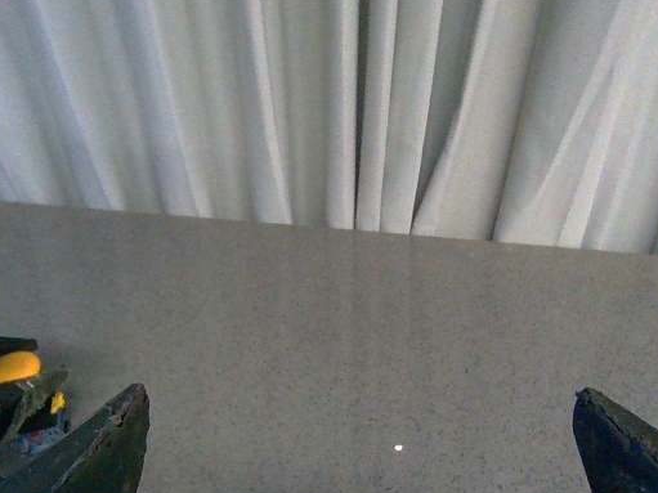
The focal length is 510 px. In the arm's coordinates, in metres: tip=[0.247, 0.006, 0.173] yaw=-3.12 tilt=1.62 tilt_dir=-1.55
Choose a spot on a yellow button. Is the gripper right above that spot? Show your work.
Yellow button: pixel (17, 364)
Spot straight below the gripper: below the image
Offset right in the image ≈ -0.214 m
Offset up in the image ≈ 0.201 m
Image right, in the arm's axes = (cos(yaw), sin(yaw)) = (cos(-3.12), sin(-3.12)) = (-1.000, -0.022)
Image up, in the arm's axes = (-sin(yaw), cos(yaw)) = (0.022, -1.000)
Move = offset right · image right + offset up · image up = -0.214 · (-1.000, -0.022) + 0.201 · (0.022, -1.000) = (0.218, -0.196) m
New position = tip + move = (0.247, 0.006) + (0.218, -0.196) = (0.465, -0.190) m
Length of the move = √(0.218² + (-0.196)²) = 0.293 m
Lined up (within 0.02 m)? 0.293 ≥ 0.02, so no
